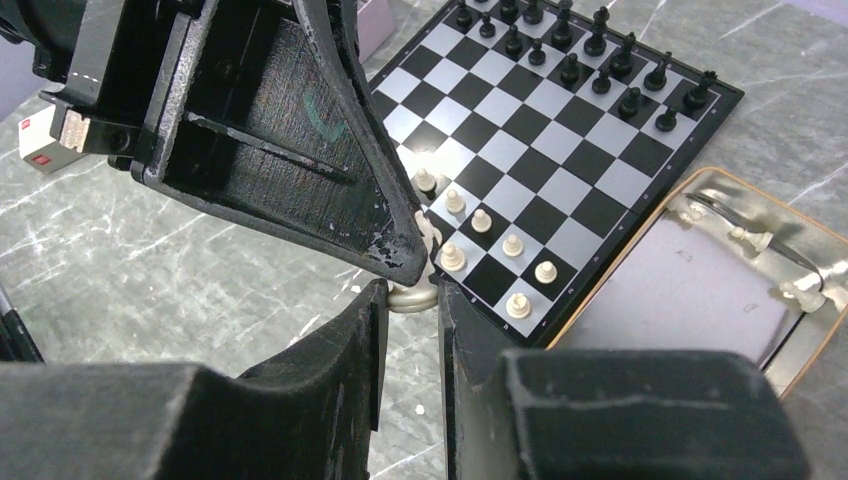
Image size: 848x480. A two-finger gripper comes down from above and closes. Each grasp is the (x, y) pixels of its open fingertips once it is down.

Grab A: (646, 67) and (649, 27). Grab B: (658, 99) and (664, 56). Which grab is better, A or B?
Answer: B

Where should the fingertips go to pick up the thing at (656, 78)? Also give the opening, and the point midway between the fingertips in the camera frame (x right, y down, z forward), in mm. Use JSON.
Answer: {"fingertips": [[639, 91], [673, 62]], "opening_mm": 41, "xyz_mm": [189, -135, 362]}

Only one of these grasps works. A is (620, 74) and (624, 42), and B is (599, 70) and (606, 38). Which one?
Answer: A

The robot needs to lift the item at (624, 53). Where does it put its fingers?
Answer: [[606, 52], [637, 67]]

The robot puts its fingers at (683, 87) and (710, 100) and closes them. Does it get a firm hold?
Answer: Yes

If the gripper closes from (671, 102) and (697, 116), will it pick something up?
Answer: No

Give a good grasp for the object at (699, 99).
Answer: [[678, 84], [715, 104]]

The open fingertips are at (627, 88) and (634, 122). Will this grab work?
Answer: Yes

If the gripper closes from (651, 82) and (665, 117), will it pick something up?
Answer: No

